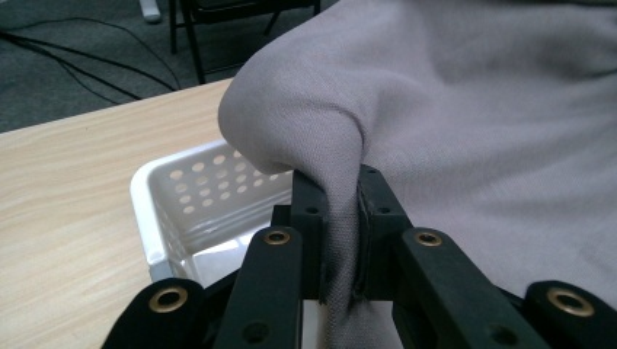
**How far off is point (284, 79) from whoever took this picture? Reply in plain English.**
In camera coordinates, point (284, 79) has a depth of 9.4 centimetres.

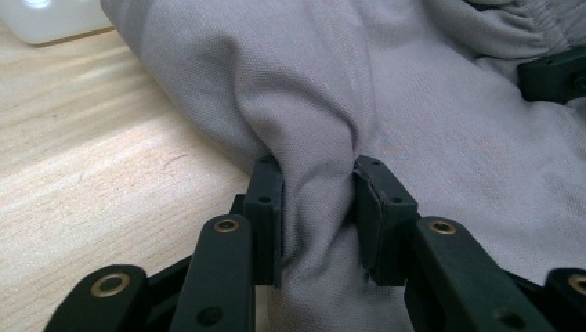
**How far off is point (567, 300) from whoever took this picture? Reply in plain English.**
In camera coordinates, point (567, 300) has a depth of 5.4 centimetres.

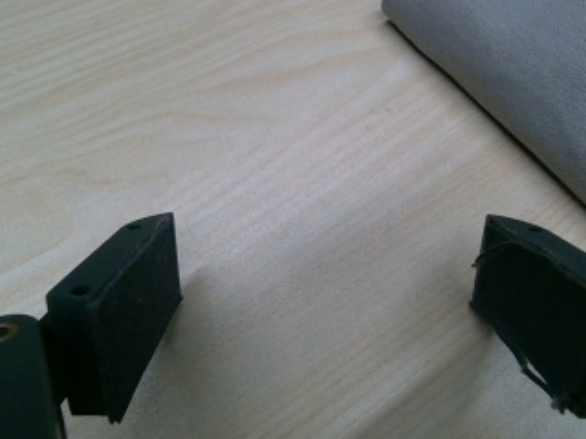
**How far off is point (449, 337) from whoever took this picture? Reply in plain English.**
In camera coordinates, point (449, 337) has a depth of 9.9 centimetres.

